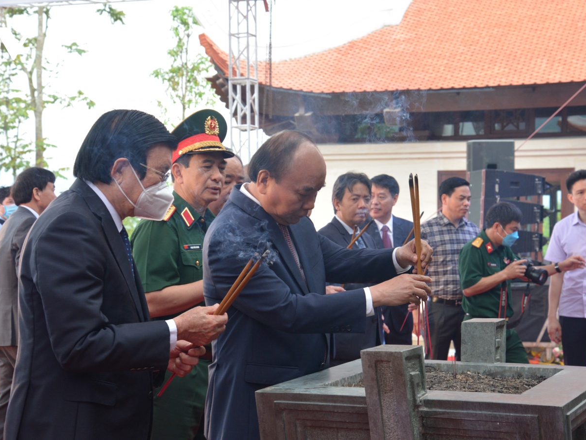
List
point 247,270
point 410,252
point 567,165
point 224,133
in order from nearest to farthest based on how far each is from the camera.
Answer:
point 247,270
point 410,252
point 224,133
point 567,165

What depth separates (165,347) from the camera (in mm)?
1453

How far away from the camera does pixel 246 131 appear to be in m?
7.22

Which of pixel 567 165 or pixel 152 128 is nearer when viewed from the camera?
pixel 152 128

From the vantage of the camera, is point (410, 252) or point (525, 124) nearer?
point (410, 252)

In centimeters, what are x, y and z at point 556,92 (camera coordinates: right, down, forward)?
(323, -156, 785)

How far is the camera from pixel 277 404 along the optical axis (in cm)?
162

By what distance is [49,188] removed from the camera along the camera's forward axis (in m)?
3.59

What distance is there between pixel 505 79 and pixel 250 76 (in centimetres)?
315

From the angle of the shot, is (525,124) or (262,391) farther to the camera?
(525,124)

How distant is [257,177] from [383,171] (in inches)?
264

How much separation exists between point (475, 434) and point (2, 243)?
269cm

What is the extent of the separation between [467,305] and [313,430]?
8.04ft

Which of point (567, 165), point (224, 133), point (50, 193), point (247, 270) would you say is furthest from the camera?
point (567, 165)

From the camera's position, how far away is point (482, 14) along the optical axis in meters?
9.33

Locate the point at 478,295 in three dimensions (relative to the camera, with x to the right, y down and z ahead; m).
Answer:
(1.10, 0.45, 3.81)

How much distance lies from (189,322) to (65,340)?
0.89ft

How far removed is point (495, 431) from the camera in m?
1.42

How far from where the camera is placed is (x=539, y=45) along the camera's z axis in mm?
8453

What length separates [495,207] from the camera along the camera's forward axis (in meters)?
3.96

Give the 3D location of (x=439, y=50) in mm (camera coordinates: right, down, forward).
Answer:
(1997, -2317, 8770)

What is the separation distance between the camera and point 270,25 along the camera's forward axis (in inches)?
240

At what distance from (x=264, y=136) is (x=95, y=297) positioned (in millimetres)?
6188
